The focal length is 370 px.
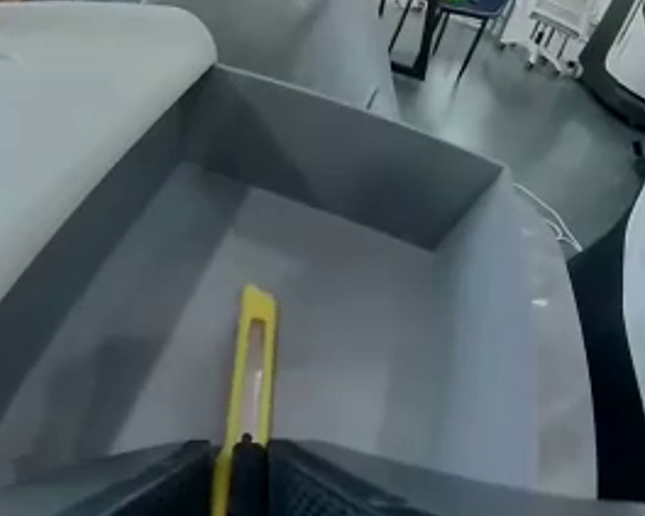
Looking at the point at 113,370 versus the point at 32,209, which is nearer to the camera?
the point at 32,209

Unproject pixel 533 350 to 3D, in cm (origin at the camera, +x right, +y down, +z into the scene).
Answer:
(5.8, 2.4, 9.6)

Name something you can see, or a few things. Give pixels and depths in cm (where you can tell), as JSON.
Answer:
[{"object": "knife", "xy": [252, 363]}, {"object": "box", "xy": [362, 174], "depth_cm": 15.8}]

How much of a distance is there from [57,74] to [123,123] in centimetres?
4.5

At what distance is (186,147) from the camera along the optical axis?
0.164 metres

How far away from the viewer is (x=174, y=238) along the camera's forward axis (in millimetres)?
144

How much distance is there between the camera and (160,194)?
15.6 centimetres

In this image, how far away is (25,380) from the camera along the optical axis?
94 millimetres

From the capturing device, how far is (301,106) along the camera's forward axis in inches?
5.61

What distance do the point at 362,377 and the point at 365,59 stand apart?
1.163 feet

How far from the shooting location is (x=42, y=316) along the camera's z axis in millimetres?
98

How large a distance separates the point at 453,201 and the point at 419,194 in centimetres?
1.5

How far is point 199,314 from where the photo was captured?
128mm

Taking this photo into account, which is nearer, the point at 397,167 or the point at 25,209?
the point at 25,209

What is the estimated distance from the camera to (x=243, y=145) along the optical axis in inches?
6.26

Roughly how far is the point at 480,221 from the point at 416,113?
163.1 cm

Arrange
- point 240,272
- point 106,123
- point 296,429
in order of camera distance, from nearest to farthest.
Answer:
point 106,123 < point 296,429 < point 240,272

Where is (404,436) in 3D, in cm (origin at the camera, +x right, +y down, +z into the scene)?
(3.0, 6.1, 12.2)
